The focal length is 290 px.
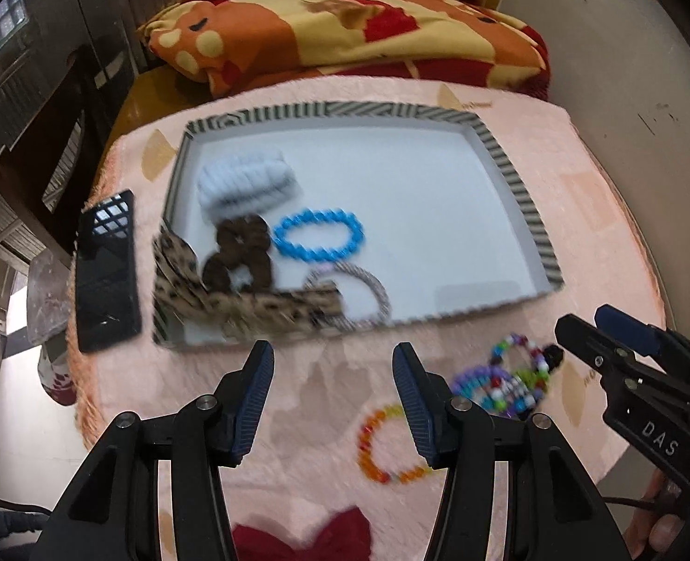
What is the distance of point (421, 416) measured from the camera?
0.08 m

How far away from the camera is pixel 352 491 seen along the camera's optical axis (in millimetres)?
162

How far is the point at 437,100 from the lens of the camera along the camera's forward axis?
1.034 feet

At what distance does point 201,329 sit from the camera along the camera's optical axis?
189 millimetres

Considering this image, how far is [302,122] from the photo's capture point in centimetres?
26.6

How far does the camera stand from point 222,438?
65 millimetres

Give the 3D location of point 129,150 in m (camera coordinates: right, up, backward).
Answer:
(-0.245, 0.150, -0.234)

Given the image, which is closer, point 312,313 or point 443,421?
point 443,421

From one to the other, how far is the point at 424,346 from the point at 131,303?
238 millimetres

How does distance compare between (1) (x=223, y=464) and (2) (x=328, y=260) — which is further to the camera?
(2) (x=328, y=260)

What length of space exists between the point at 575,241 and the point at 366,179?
27.5 centimetres

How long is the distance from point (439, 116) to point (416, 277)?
20.1cm

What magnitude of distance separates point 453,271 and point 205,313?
0.20m

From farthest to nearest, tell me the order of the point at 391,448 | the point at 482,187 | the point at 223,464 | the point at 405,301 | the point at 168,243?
the point at 482,187 > the point at 405,301 > the point at 391,448 > the point at 168,243 > the point at 223,464

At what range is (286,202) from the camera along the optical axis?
23.7cm

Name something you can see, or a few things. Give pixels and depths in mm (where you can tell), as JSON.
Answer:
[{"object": "red bow", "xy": [309, 553]}, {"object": "pale blue scrunchie", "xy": [245, 181], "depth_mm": 204}, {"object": "leopard-print bow", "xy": [242, 302], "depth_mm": 182}, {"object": "brown scrunchie", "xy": [239, 255], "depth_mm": 194}, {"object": "blue bead bracelet", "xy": [318, 239]}, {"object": "black phone", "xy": [105, 269], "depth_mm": 193}]

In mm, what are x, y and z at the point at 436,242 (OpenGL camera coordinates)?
(80, 33, -240)

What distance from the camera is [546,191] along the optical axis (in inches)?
11.67
